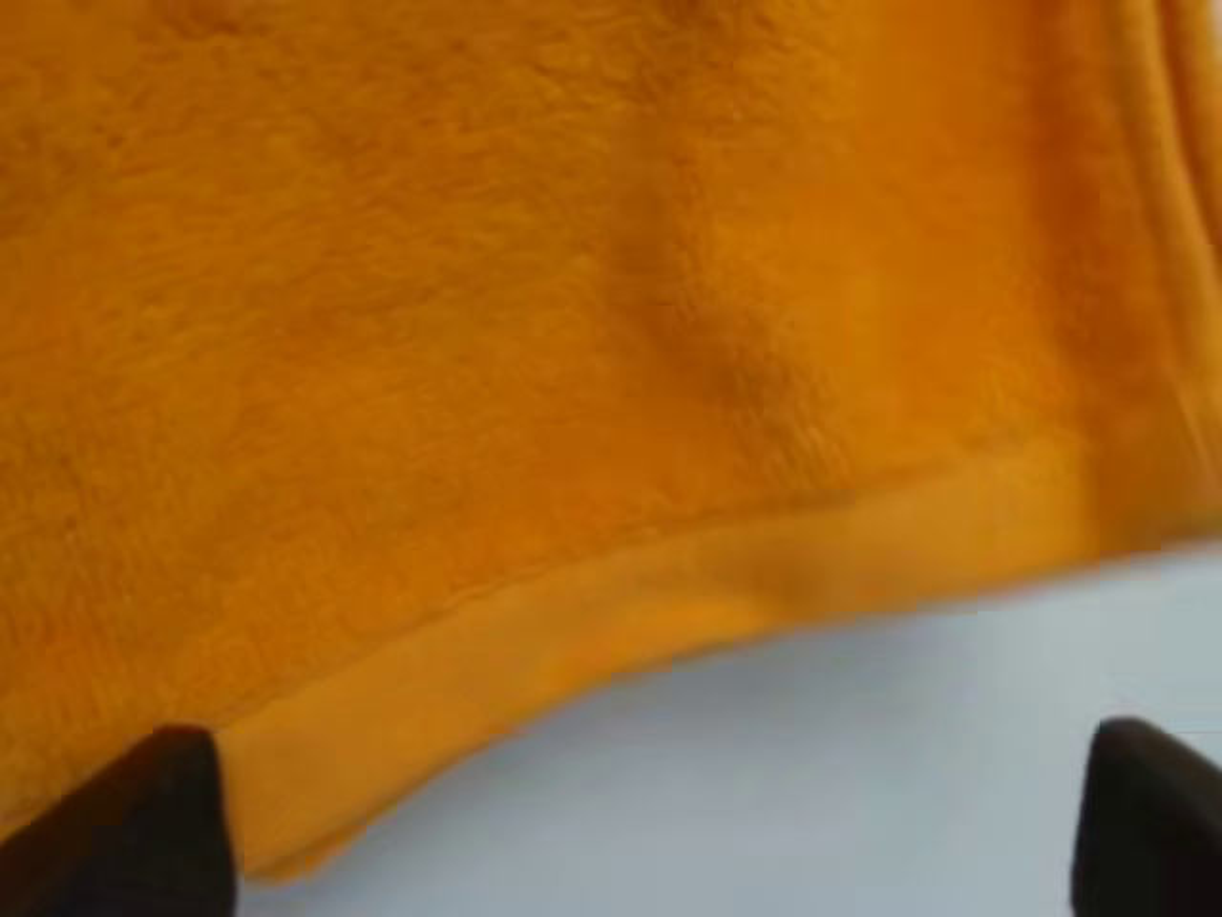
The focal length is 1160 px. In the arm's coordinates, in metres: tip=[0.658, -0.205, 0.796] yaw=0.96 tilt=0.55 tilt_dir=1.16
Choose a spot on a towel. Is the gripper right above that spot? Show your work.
Towel: pixel (401, 497)
Going straight down, the gripper lands at: (520, 655)
Error right in the picture: about -0.010 m
Error up in the picture: about 0.018 m
Picture right, in the arm's axes = (cos(yaw), sin(yaw)) = (cos(0.96), sin(0.96)) = (0.574, 0.819)
Picture up, in the arm's axes = (-sin(yaw), cos(yaw)) = (-0.819, 0.574)
Move = error right * picture right + error up * picture up = -0.010 * (0.574, 0.819) + 0.018 * (-0.819, 0.574) = (-0.020, 0.002) m
Target = tip + move = (0.658, -0.205) + (-0.020, 0.002) = (0.638, -0.203) m
Length of the move = sqrt((-0.020)^2 + 0.002^2) = 0.02010 m
Lined up (within 0.02 m)? 0.02010 >= 0.02, so no
